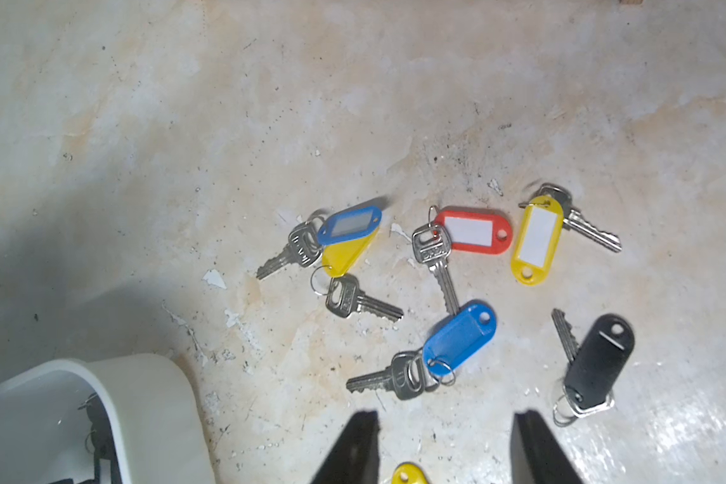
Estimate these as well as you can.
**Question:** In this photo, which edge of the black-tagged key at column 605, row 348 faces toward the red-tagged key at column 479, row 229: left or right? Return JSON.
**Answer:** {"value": "left"}

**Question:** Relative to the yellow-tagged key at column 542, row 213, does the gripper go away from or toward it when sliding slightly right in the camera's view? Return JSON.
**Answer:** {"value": "toward"}

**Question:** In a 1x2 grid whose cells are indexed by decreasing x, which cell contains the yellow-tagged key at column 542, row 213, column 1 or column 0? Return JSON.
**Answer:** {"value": "column 0"}

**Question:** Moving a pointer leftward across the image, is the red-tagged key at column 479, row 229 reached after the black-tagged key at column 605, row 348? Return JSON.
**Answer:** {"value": "yes"}

